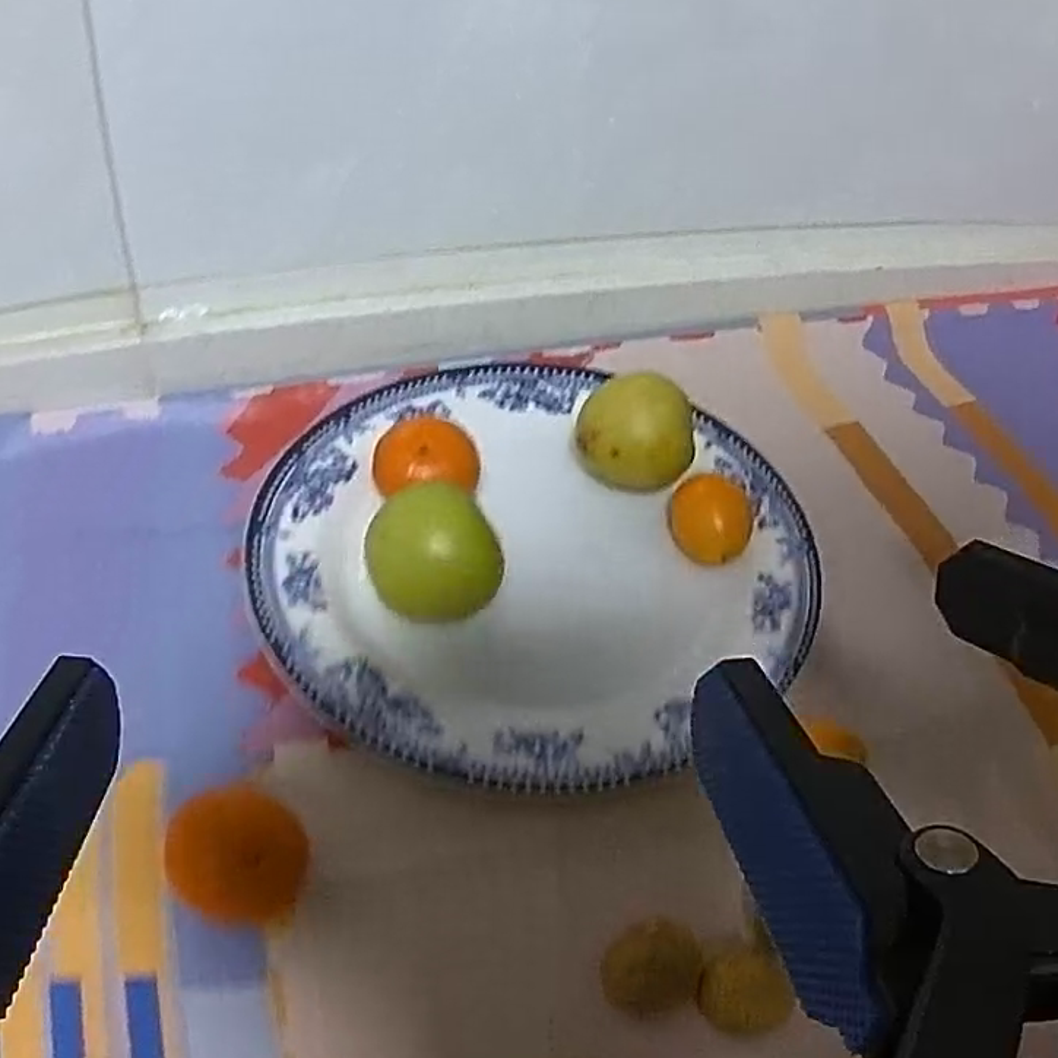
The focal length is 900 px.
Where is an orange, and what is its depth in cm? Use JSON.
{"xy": [237, 855], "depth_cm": 21.2}
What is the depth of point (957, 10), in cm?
36.0
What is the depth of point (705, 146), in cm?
39.3
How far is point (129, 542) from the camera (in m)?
0.34
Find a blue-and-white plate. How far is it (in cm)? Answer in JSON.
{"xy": [782, 611], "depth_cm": 29.6}
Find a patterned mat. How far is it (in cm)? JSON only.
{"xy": [66, 494], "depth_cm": 36.4}
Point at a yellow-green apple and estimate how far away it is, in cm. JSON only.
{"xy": [632, 431], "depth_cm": 33.6}
